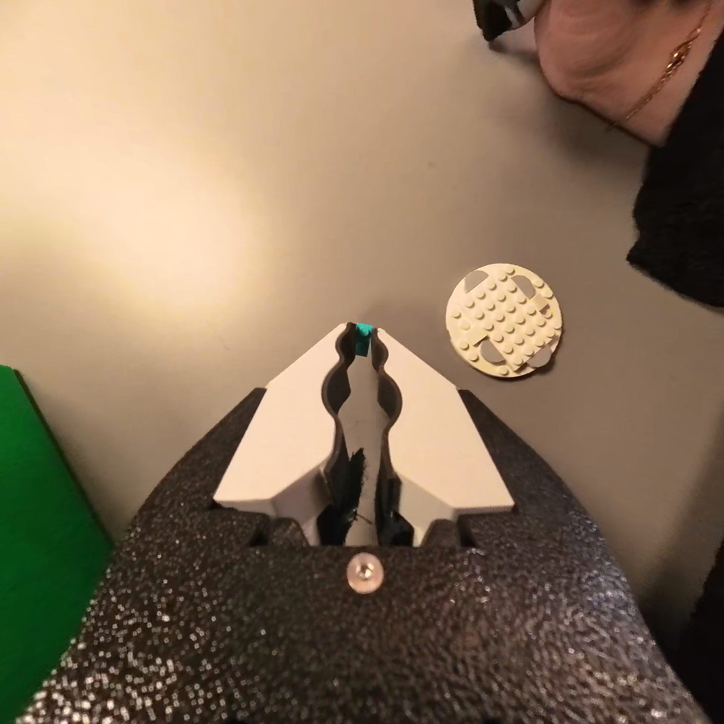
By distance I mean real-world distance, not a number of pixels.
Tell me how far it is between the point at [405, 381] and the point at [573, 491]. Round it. That's roughly 5 inches.
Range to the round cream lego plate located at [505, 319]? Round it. Depth: 7 inches.
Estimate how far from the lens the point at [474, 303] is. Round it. That's 7 inches.
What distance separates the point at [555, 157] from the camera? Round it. About 7 inches.
